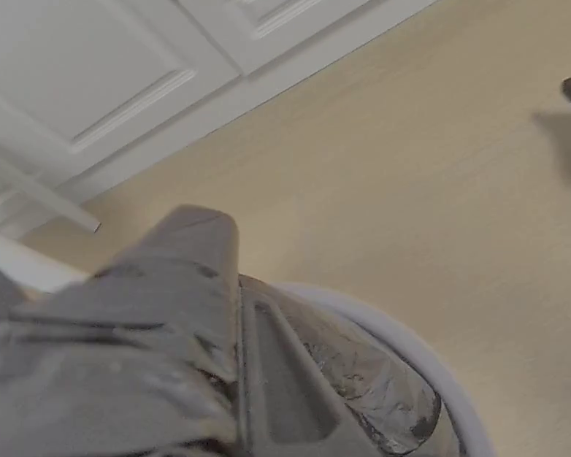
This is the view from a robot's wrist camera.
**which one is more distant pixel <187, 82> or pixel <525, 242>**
pixel <187, 82>

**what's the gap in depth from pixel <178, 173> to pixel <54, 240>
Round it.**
12 centimetres

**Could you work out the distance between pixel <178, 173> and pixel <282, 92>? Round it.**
24 centimetres

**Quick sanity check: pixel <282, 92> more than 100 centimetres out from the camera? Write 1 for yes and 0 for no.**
0

